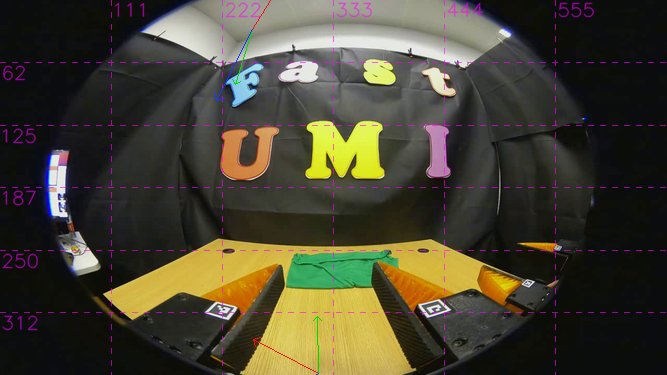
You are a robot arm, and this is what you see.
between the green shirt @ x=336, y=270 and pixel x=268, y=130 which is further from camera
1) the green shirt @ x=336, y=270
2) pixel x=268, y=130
2

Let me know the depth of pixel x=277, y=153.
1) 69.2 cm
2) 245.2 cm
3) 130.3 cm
1

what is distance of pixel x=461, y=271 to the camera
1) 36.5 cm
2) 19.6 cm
1

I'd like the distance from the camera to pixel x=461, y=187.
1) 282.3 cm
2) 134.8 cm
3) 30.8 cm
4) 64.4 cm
4

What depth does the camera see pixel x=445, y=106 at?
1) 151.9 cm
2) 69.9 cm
2

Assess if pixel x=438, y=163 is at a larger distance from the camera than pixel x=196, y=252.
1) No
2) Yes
2

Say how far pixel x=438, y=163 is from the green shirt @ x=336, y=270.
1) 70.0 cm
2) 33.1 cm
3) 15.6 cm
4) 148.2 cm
1

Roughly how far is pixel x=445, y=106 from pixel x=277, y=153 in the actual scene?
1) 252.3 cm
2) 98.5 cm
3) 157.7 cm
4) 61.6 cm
2

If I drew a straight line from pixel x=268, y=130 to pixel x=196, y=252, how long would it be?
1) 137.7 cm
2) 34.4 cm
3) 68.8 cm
3

